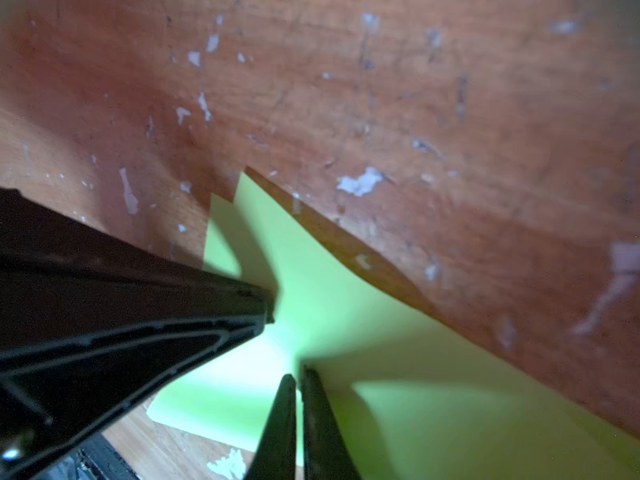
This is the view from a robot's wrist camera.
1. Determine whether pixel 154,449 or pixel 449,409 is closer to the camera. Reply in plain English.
Going with pixel 449,409.
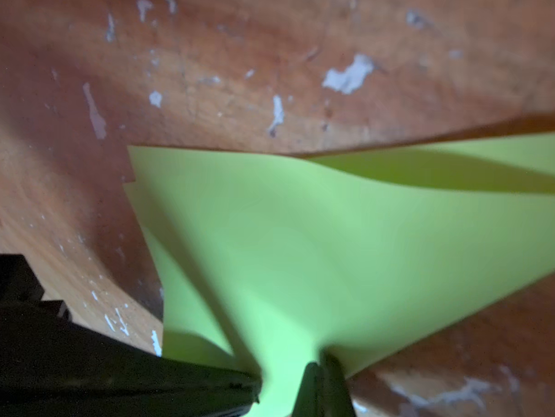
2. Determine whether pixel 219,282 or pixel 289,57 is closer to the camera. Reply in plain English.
Going with pixel 289,57.
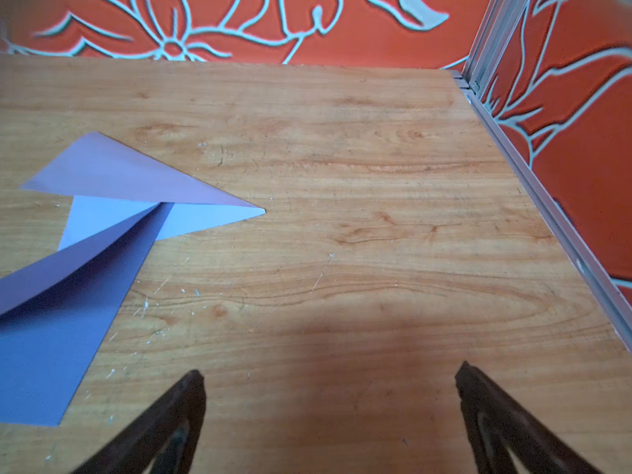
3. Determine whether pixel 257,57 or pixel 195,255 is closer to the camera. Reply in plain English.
Going with pixel 195,255.
